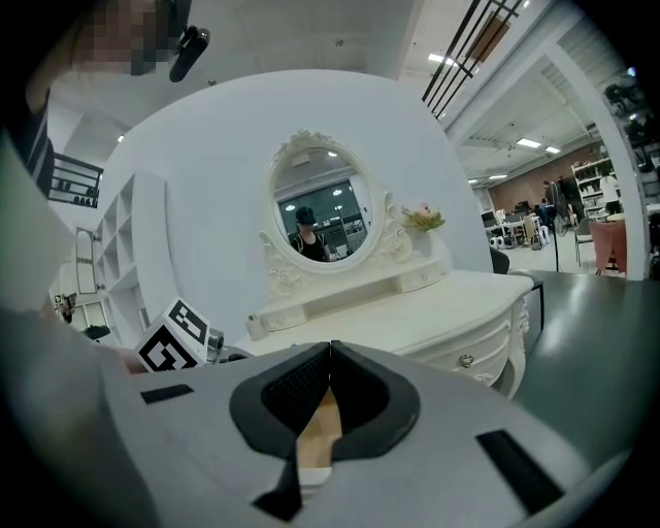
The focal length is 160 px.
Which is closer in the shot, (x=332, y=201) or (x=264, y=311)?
(x=264, y=311)

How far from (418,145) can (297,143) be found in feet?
2.06

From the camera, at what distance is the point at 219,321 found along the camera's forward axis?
2.352ft

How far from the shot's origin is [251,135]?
26.26 inches

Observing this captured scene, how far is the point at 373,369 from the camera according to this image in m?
0.07

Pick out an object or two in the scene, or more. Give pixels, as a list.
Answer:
- oval mirror (321,212)

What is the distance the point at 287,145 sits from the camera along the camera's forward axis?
0.62 m

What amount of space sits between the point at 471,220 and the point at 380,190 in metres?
0.55

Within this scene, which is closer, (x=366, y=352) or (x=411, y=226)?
(x=366, y=352)

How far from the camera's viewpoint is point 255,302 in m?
0.70

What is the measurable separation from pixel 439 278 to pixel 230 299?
0.96 meters

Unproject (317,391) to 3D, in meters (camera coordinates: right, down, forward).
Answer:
(-0.009, 0.082, 0.084)

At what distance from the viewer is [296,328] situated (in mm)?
536

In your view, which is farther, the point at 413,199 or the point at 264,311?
the point at 413,199

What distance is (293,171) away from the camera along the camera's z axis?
0.68 metres

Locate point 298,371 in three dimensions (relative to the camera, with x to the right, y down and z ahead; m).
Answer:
(-0.016, 0.054, 0.069)

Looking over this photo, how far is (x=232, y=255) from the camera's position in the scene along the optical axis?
700 millimetres

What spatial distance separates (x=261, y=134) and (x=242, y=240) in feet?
1.97
